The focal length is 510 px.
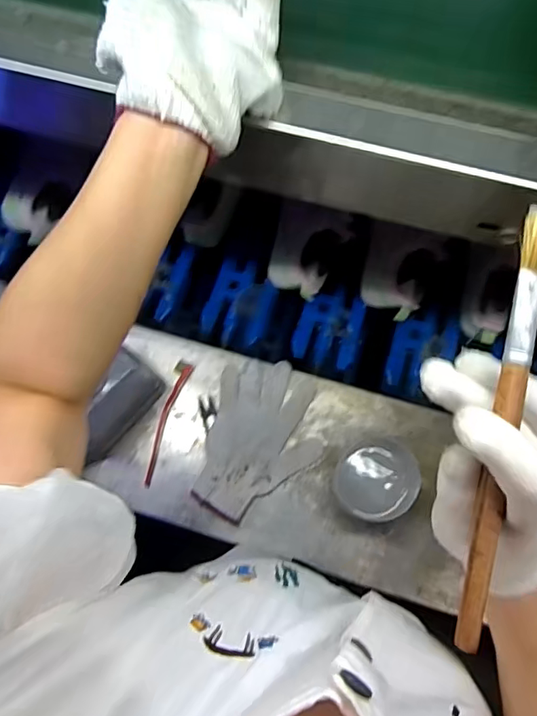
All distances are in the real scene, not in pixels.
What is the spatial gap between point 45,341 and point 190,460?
0.385 m

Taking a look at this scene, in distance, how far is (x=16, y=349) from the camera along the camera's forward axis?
0.323 meters

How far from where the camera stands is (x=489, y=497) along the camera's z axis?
8.53 inches

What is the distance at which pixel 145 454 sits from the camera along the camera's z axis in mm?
675

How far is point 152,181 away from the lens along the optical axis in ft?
1.016

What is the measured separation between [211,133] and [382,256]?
1.554 ft

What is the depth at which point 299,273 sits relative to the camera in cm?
73.8

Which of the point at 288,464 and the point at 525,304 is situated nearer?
the point at 525,304

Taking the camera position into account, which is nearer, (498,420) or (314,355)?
(498,420)

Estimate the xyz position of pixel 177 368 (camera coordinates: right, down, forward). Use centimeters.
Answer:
(-12.5, 1.4, 70.5)

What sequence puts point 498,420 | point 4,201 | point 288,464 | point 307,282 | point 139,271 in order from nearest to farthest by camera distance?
1. point 498,420
2. point 139,271
3. point 288,464
4. point 307,282
5. point 4,201

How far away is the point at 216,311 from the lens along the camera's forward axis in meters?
0.776

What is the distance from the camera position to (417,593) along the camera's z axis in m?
0.601

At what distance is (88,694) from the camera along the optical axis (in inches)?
8.06

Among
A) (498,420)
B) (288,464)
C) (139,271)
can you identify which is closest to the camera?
(498,420)

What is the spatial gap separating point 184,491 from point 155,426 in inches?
3.77

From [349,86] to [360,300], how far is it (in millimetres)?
428

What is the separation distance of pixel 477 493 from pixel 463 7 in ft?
1.209

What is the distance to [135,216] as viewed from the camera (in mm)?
311

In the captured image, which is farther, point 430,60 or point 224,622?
point 430,60

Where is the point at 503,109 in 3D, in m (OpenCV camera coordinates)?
(0.168, -0.178, 0.359)

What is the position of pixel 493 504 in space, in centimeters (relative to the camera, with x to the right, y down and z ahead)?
(9.8, 6.3, 21.6)

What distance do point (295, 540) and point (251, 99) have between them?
0.500m
